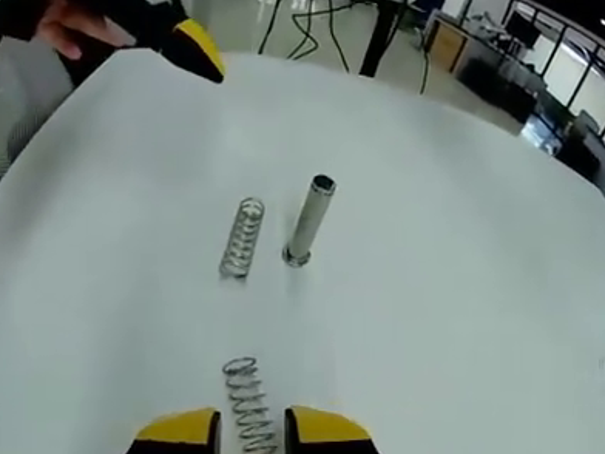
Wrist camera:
Less than 400 millimeters from the camera: is that where the point at (315, 201) is? Write 1 for yes and 0 for no.
Answer:
1
Of the two, the point at (386, 286) and the point at (185, 388), which is closest to the camera? Reply in plain English.
Answer:
Depth-wise, of the point at (386, 286) and the point at (185, 388), the nearer is the point at (185, 388).
Depth check: is the point at (98, 118) in front of the point at (381, 309) from the camera's point of view? Write 1 for yes and 0 for no.
Answer:
0
Give the depth of the point at (167, 292) relative to the camera. I need it in mm. A rough figure will do. Reply in plain English.
Answer:
Looking through the camera, the point at (167, 292) is about 153 millimeters away.
At what distance from the camera does the point at (48, 321) appear? I need it in mm. A rough figure will do. Reply in plain English.
Answer:
The point at (48, 321) lies at roughly 121 millimeters from the camera.
